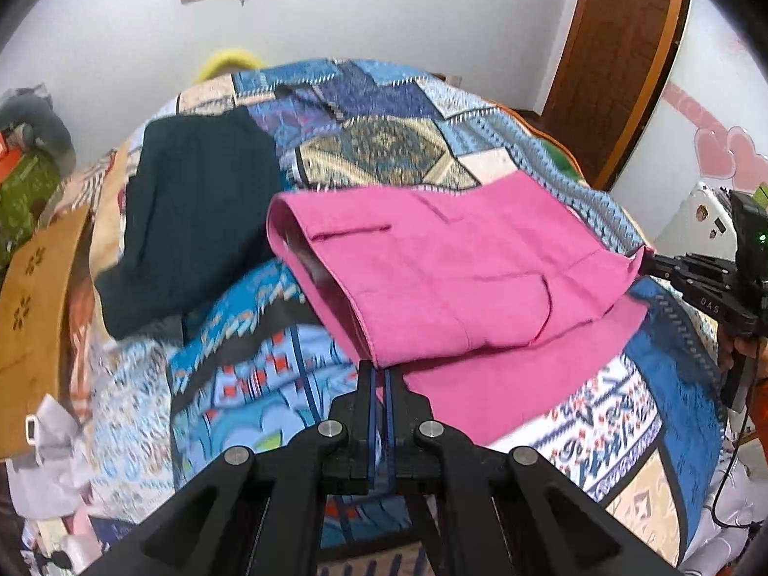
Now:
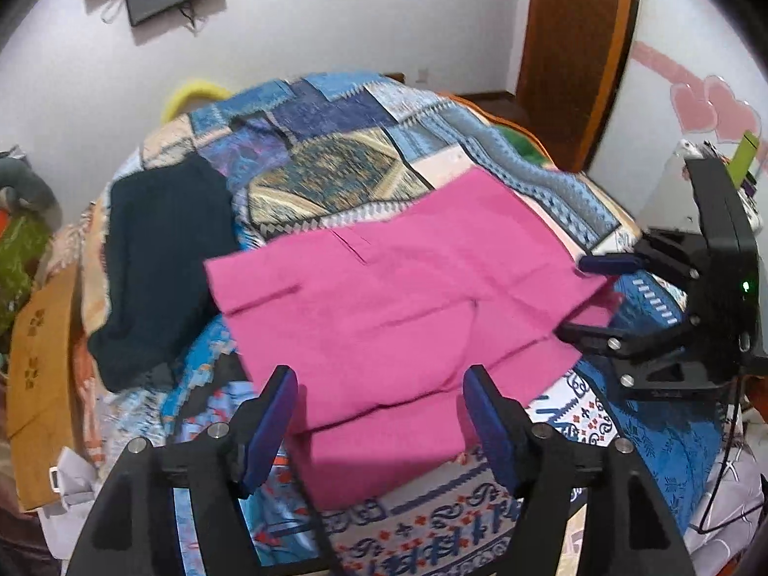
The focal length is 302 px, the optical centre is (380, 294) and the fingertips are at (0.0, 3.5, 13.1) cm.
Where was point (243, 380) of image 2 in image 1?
[312, 323]
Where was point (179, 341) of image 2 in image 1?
[207, 290]
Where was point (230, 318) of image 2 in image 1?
[314, 243]
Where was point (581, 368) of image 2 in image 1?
[628, 351]
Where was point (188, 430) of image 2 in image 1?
[222, 383]
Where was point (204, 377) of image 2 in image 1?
[245, 325]
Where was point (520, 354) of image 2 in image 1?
[582, 329]
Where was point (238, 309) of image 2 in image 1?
[325, 234]
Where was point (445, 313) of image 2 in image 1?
[521, 280]
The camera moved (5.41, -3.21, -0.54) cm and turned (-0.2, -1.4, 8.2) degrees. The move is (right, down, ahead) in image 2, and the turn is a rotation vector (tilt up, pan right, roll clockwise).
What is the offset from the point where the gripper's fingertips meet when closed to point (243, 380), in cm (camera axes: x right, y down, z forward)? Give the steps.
Match in image 1: (312, 323)
Lens distortion: too large to triangulate
Estimated depth: about 16.8 cm
Right of the camera: about -8.5 cm
Down from the camera: about 5.3 cm
From the fingertips = (right, down, depth) - fingertips = (-8.5, 5.3, 16.8) - (0.0, 3.5, 13.1) = (-8.5, 1.8, 3.7) cm
Between the fingers? no
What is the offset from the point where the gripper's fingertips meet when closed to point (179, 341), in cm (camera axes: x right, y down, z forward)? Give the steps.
Match in image 1: (207, 290)
Lens distortion: too large to triangulate
Estimated depth: about 26.4 cm
Right of the camera: about -21.1 cm
Down from the camera: about 5.1 cm
From the fingertips = (right, down, depth) - fingertips = (-21.1, 5.1, 26.4) - (0.0, 3.5, 13.1) = (-21.1, 1.6, 13.3) cm
Between the fingers? no
